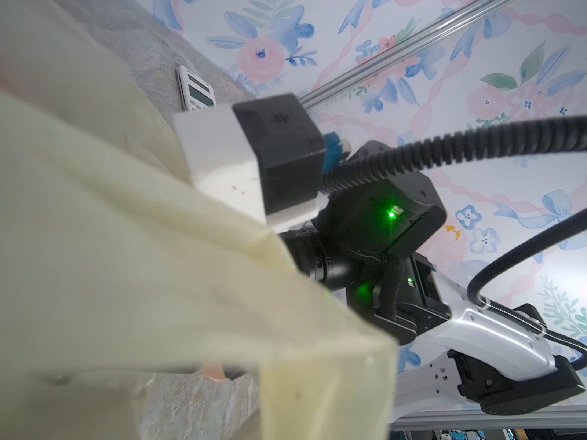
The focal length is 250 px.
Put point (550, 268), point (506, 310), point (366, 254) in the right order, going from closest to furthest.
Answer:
point (366, 254)
point (506, 310)
point (550, 268)

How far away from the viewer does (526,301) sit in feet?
2.006

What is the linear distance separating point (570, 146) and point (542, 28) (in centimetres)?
89.5

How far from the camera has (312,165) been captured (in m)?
0.080

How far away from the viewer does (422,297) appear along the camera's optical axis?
0.208 meters

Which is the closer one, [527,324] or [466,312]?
[466,312]

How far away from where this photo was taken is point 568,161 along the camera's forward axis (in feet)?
1.882

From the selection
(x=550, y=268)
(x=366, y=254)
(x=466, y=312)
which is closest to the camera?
(x=366, y=254)

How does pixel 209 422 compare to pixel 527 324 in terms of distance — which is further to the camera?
pixel 209 422

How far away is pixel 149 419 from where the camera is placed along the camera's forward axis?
0.856 ft

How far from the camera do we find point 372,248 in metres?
0.167

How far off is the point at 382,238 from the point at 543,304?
769 mm

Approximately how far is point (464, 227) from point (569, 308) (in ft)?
0.995

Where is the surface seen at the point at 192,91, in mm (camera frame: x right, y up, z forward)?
(-178, 213, 456)

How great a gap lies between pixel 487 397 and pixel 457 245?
1.533ft

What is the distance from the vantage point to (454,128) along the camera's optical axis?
0.685 meters

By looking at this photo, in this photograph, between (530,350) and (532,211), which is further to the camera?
(532,211)

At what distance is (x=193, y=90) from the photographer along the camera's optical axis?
0.463m

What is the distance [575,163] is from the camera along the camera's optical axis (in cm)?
56.8

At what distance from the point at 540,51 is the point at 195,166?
938mm

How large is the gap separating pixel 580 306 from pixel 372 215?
0.819 m

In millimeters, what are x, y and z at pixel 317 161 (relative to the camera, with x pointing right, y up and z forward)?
(8, 18, 81)

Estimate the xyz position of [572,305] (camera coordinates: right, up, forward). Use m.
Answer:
(0.712, -0.204, 0.570)
